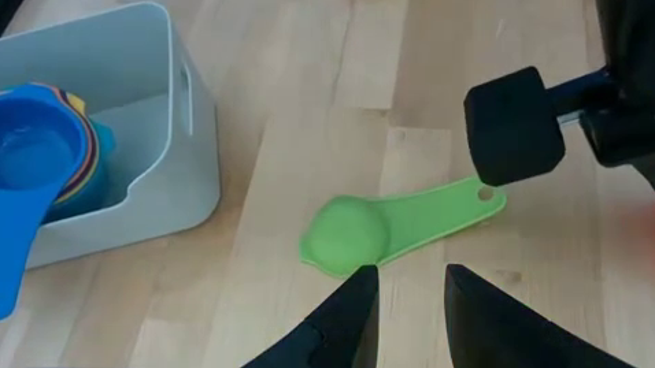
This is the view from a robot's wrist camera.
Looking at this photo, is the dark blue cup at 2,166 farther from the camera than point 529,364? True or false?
true
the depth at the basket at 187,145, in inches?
10.8 inches
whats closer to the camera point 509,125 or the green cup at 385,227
point 509,125
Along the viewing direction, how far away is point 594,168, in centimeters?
27.8 centimeters
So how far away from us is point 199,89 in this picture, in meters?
0.335 meters
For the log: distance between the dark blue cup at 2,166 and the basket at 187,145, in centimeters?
12.0 centimeters
